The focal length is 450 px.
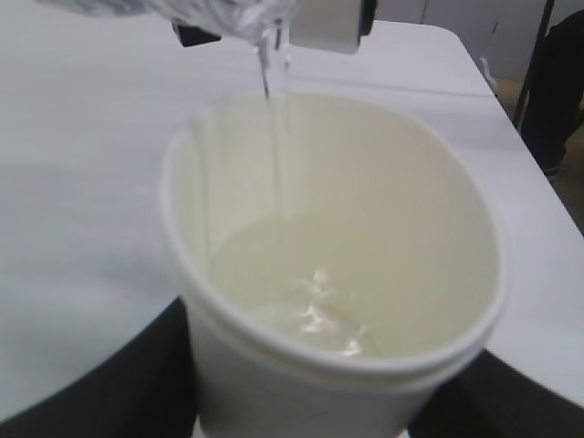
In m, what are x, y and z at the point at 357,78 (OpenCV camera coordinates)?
(0.055, -0.107, 0.382)

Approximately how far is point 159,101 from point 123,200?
10.8 cm

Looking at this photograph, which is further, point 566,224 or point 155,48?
point 155,48

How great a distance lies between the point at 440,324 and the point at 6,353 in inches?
6.55

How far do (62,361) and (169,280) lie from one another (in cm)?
5.2

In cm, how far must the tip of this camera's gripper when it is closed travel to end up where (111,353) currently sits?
9.7

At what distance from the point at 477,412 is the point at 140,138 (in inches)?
10.46

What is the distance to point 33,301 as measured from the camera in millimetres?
193

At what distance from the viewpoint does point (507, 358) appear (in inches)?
7.55

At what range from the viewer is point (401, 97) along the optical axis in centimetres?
36.3

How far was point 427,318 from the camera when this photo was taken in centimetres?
9.7

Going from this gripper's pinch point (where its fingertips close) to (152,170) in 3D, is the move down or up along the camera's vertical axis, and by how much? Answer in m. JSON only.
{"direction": "up", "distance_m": 0.052}

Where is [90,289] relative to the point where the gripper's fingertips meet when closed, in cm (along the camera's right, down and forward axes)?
(-9.1, 0.6, 7.9)

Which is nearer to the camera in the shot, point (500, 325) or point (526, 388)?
point (526, 388)

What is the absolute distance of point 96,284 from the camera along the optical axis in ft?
0.663

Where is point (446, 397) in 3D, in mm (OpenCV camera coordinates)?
(27, 34, 80)

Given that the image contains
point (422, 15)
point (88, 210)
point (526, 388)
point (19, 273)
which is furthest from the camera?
point (422, 15)

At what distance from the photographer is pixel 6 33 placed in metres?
0.390

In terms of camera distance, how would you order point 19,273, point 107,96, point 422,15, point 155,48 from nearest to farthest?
point 19,273 → point 107,96 → point 155,48 → point 422,15

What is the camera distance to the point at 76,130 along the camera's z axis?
29.0cm

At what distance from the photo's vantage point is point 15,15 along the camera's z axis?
1.384 ft

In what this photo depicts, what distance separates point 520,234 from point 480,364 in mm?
194

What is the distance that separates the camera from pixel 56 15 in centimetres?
42.7

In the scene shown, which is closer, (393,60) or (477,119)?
(477,119)

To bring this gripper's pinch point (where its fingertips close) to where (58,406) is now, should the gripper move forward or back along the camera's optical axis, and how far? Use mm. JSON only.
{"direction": "back", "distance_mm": 51}

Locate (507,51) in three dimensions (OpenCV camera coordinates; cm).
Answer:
(76.6, -54.2, 160.9)

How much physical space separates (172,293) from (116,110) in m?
0.166
